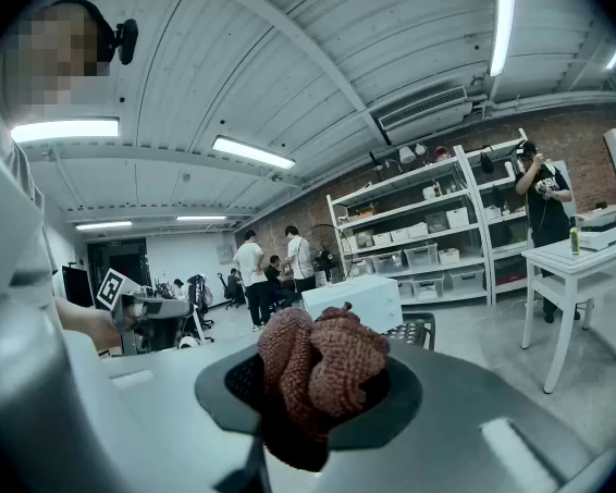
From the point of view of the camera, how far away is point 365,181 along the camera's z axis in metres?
2.793

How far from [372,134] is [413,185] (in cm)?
109.5

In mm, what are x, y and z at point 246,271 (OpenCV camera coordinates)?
(-1069, 434, 2738)

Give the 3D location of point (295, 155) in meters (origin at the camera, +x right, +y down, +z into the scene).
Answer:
(-0.222, -1.559, 2.576)

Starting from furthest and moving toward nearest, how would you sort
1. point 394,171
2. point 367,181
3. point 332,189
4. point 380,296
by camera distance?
point 332,189
point 367,181
point 394,171
point 380,296

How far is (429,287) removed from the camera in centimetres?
177.6

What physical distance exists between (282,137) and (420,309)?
10.465 feet

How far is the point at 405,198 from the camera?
237.9cm

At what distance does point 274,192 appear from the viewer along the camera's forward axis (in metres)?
4.114

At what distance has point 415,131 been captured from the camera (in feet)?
6.142

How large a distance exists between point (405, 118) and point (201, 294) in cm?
484.9

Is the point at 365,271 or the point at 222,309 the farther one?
the point at 222,309

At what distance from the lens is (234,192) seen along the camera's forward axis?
11.608 feet

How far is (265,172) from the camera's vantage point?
2.919 meters

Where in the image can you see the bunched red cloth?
(321, 369)

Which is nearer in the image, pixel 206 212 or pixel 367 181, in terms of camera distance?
pixel 367 181

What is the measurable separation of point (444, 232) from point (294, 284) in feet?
9.538

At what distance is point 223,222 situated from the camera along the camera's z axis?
4.875m
